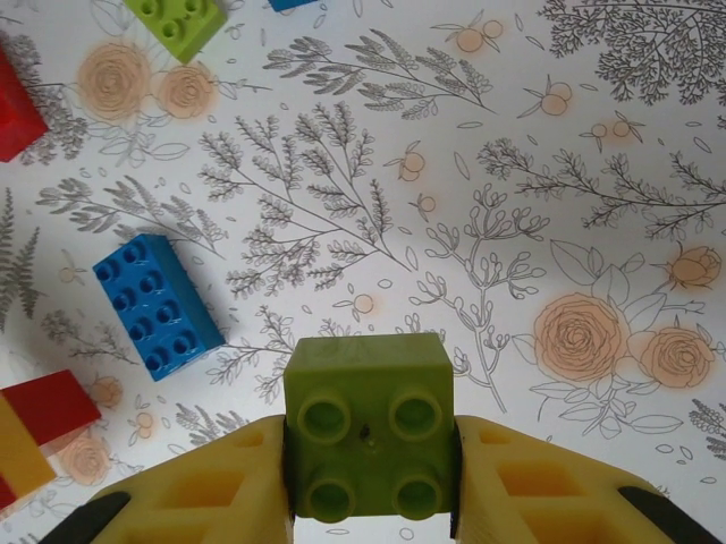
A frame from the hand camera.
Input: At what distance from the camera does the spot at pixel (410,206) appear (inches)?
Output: Around 8.1 inches.
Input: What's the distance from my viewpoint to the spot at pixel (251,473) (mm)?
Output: The camera is 69 millimetres from the spot at pixel (251,473).
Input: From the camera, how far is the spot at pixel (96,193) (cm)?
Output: The spot at pixel (96,193) sits about 23.0 centimetres away.
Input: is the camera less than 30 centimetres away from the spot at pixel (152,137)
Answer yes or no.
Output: Yes.
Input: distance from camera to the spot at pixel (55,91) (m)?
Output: About 0.232 metres.
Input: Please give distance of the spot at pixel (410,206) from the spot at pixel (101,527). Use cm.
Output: The distance is about 17.1 centimetres.
